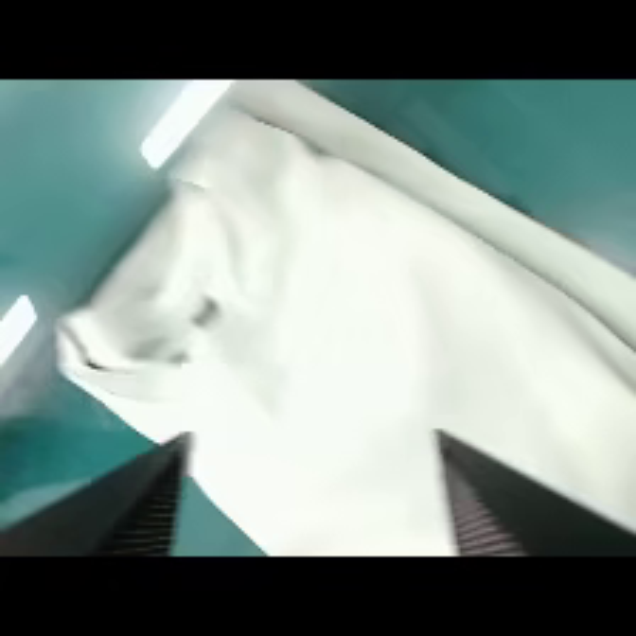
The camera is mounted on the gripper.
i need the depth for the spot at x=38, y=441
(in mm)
455 millimetres
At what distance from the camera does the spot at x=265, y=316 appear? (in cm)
34.1 centimetres
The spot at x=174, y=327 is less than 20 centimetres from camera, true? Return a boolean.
false
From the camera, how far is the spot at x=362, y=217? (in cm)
31.8 centimetres
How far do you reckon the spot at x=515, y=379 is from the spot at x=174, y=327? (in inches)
7.4 inches
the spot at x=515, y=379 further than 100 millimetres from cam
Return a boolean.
true
